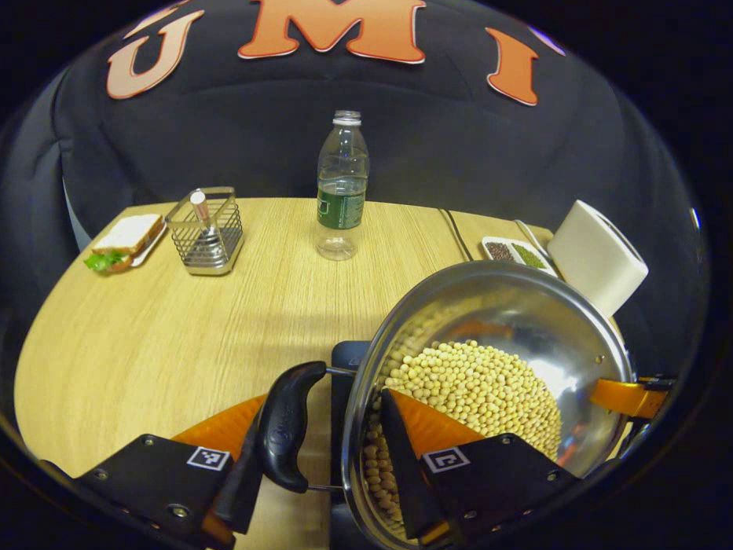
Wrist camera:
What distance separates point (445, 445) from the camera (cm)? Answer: 7.6 cm
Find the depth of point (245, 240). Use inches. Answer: 13.6 in
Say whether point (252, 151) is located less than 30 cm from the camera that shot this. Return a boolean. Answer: false
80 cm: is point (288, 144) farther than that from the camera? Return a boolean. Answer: false
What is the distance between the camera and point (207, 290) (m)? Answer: 0.265 m
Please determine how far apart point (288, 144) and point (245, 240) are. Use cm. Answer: 23.6 cm
